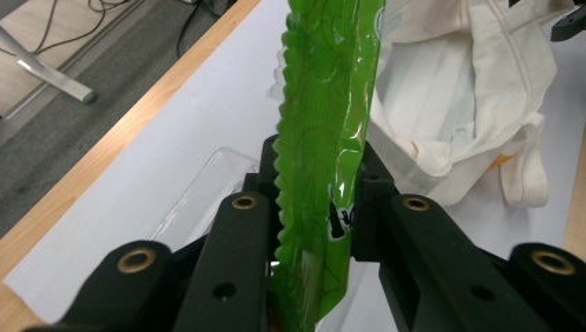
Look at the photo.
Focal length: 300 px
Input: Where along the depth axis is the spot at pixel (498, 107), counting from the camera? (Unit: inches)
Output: 13.1 inches
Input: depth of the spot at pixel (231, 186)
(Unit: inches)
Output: 14.2 inches
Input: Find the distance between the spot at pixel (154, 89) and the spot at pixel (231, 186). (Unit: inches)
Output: 9.0 inches
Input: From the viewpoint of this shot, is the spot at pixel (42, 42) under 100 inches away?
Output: yes
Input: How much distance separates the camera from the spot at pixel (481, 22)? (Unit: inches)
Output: 14.9 inches
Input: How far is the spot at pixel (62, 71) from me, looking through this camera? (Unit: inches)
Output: 56.0 inches
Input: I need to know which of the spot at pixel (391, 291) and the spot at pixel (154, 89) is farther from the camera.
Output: the spot at pixel (154, 89)
